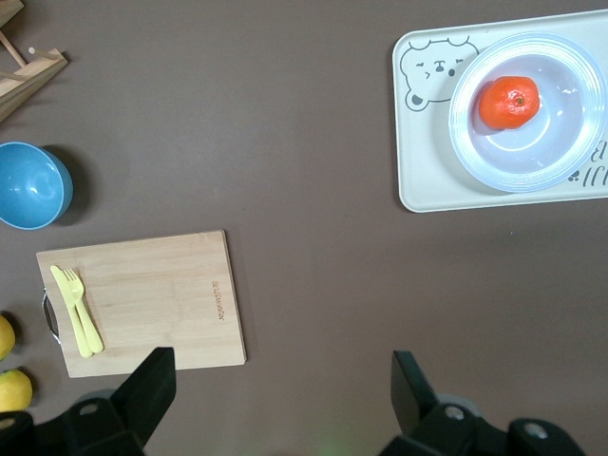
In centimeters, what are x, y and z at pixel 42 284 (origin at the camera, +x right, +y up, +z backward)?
(-47.1, -9.3, -64.9)

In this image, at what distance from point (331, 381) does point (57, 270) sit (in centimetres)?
50.9

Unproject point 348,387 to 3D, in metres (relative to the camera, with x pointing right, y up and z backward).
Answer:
(0.073, -0.274, -0.649)

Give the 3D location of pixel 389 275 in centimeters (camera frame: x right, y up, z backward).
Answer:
(13.7, -7.1, -60.8)

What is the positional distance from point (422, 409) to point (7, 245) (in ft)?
2.525

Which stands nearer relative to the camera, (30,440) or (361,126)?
(30,440)

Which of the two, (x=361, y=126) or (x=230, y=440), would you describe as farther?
(x=230, y=440)

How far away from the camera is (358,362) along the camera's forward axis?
640mm

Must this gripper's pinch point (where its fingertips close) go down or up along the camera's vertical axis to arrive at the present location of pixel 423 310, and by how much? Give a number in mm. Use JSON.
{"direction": "down", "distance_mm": 68}

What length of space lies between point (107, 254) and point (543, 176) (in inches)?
28.04

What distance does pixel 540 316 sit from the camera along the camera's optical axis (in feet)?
1.982

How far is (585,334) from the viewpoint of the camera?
60.5cm

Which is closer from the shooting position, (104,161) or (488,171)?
(488,171)

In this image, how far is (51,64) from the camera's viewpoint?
1.825ft

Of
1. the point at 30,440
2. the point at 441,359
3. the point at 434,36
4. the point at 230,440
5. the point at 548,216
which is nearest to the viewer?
the point at 30,440

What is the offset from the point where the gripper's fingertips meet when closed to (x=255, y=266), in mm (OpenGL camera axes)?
(-77, 5, -455)

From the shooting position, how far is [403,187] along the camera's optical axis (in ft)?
1.898

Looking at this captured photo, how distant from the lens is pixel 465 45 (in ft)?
1.766

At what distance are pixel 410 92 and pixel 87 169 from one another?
53.3 cm

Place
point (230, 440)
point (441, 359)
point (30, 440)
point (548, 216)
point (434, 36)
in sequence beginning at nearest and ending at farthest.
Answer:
point (30, 440)
point (434, 36)
point (548, 216)
point (441, 359)
point (230, 440)

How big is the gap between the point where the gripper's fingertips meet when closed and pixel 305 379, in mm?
526

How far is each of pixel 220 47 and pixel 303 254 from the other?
1.133ft

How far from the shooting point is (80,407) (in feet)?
0.342

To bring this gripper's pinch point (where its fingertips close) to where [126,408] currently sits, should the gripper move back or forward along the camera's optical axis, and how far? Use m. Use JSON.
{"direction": "back", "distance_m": 0.050}

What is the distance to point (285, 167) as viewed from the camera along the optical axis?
0.587 meters

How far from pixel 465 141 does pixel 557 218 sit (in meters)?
0.194

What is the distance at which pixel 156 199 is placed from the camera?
1.993ft
